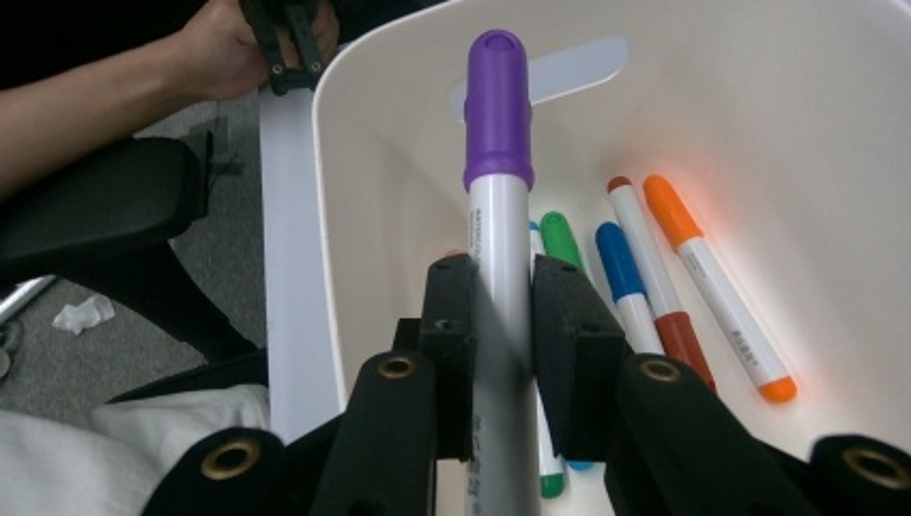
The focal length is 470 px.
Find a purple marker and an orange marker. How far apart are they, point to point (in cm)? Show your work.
Purple marker: pixel (497, 106), depth ≈ 11.1 cm
Orange marker: pixel (763, 366), depth ≈ 21.8 cm
Difference in the image plane ≈ 16.0 cm
Depth difference = 21.8 − 11.1 = 10.7 cm
Distance = √(difference in the image plane² + depth difference²) = √(16.0² + 10.7²) = 19.2 cm
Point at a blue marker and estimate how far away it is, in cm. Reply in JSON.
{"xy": [628, 289], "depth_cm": 24.3}
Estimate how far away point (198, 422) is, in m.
0.36
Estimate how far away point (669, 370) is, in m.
0.07
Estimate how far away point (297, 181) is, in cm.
34.0
